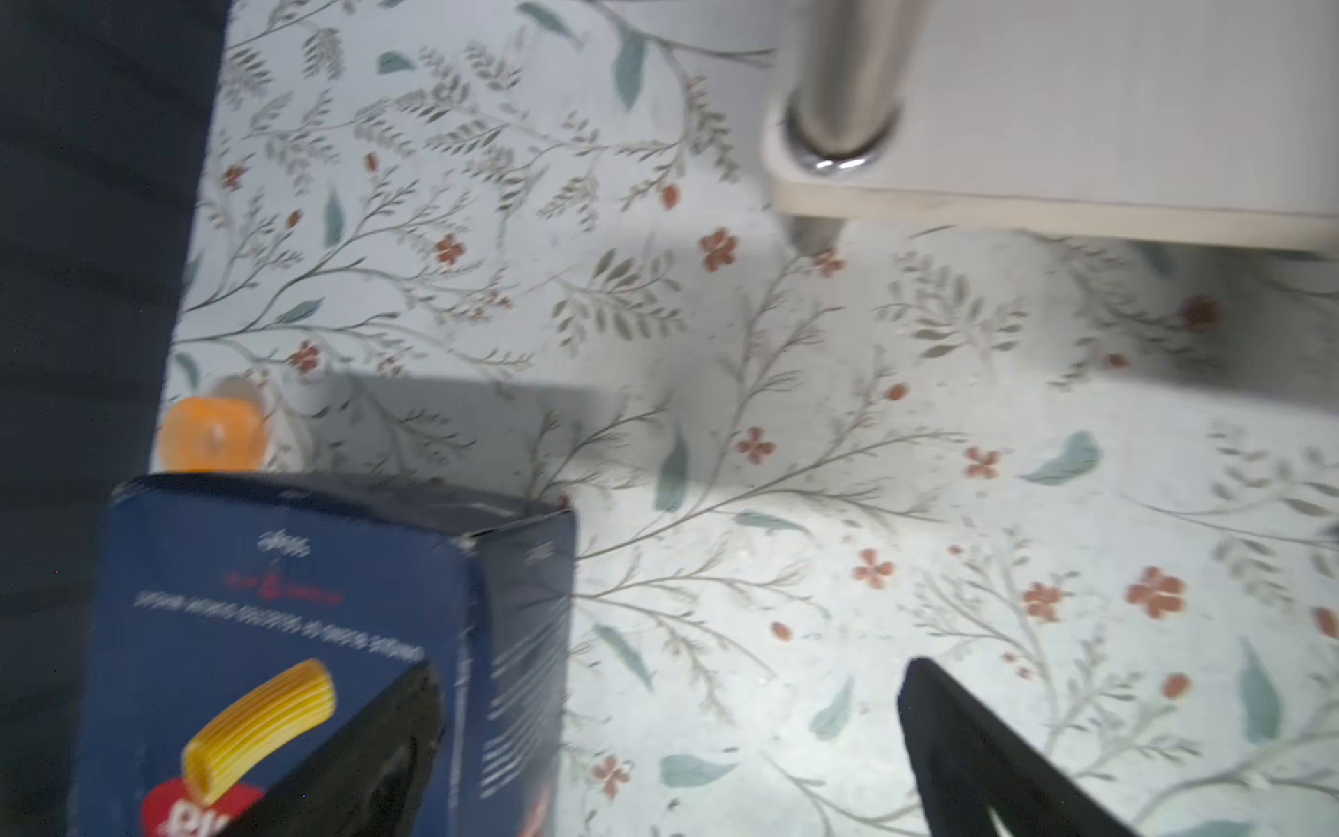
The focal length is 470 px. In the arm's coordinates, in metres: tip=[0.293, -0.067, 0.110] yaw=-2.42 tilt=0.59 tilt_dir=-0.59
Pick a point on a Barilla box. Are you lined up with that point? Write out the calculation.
Barilla box: at (281, 591)
Spot straight below the gripper: (710, 575)
Gap right in the picture ≈ -0.125 m
Gap up in the picture ≈ 0.006 m (as if seen from straight overhead; perspective puts the point's pixel below the landing spot)
Picture right, in the arm's axes = (cos(yaw), sin(yaw)) = (cos(-2.42), sin(-2.42)) = (-0.751, -0.661)
Picture up, in the arm's axes = (-sin(yaw), cos(yaw)) = (0.661, -0.751)
Move = gap right × picture right + gap up × picture up = -0.125 × (-0.751, -0.661) + 0.006 × (0.661, -0.751) = (0.098, 0.078) m
Goal = tip + move = (0.293, -0.067) + (0.098, 0.078) = (0.391, 0.011) m
Length of the move = √(0.098² + 0.078²) = 0.125 m
Lined up (within 0.02 m)? 0.125 ≥ 0.02, so no
